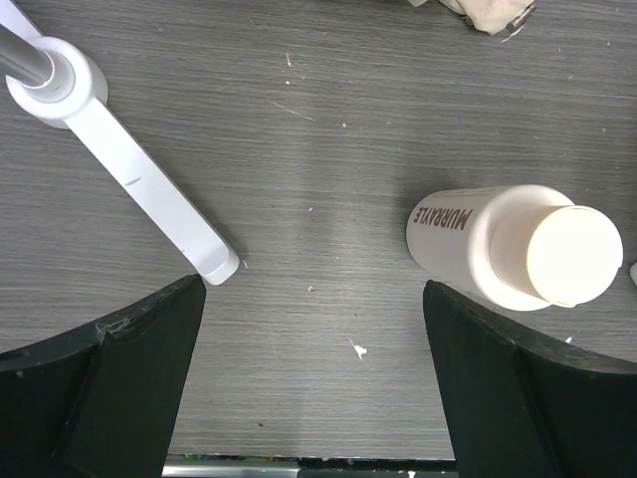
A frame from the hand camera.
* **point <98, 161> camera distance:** 30.3 centimetres
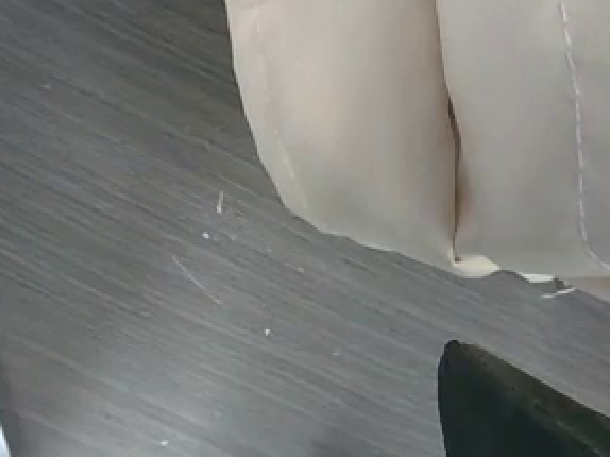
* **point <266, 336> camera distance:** 40.7 centimetres
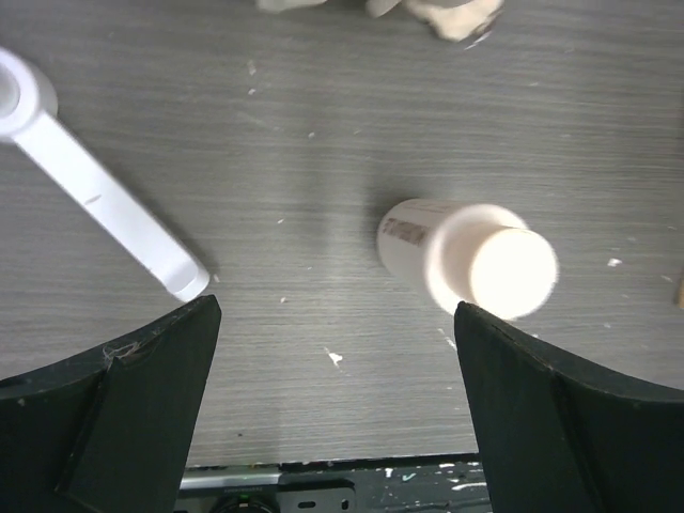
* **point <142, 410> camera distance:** 9.2 centimetres
